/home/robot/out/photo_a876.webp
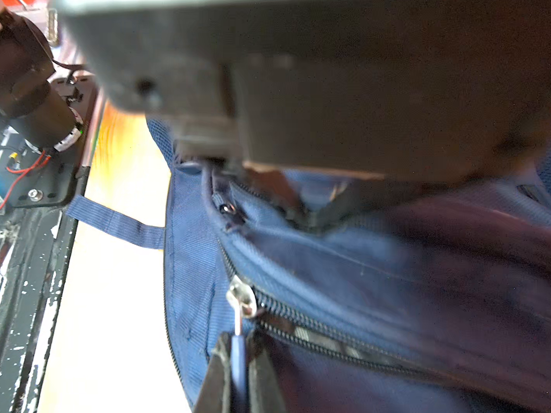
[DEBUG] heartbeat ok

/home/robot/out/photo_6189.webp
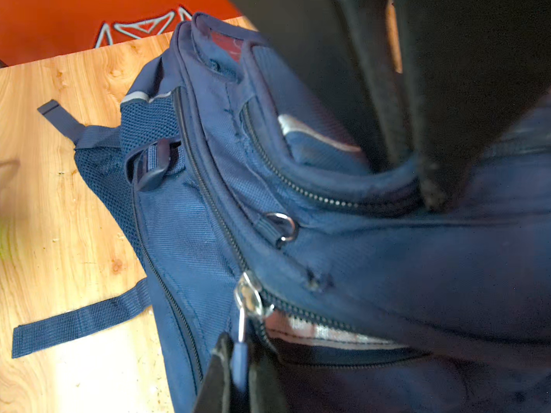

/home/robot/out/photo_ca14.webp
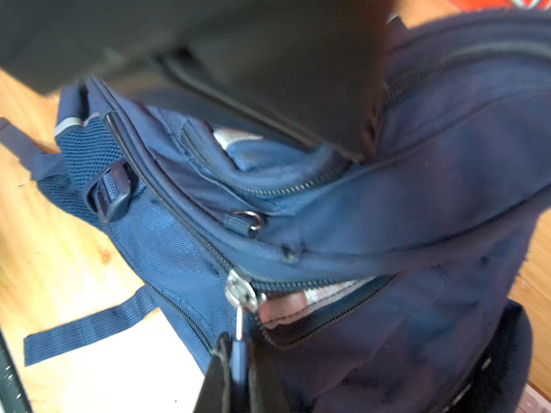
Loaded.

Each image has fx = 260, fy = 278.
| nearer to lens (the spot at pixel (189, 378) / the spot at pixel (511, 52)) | The spot at pixel (511, 52) |
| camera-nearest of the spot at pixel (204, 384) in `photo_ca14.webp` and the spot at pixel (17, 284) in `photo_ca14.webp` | The spot at pixel (204, 384) in `photo_ca14.webp` |
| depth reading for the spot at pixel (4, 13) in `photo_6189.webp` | 0.33 meters |
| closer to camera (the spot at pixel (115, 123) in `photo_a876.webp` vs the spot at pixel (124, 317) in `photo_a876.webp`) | The spot at pixel (124, 317) in `photo_a876.webp` |
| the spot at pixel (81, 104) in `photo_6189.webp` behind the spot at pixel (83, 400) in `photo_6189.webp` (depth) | 0.12 meters |
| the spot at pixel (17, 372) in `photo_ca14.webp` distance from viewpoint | 0.23 meters |
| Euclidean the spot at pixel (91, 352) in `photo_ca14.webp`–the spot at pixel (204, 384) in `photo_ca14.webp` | 0.25 meters |
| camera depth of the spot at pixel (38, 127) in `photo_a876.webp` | 0.26 meters |
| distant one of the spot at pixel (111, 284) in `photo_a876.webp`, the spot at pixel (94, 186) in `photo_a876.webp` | The spot at pixel (94, 186) in `photo_a876.webp` |
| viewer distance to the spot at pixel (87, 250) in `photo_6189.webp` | 0.26 meters |
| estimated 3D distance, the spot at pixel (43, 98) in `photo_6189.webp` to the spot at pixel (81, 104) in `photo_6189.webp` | 0.06 meters |
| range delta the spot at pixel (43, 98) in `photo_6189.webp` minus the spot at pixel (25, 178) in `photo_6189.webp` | 0.05 meters |
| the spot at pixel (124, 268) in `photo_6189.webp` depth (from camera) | 0.26 meters |
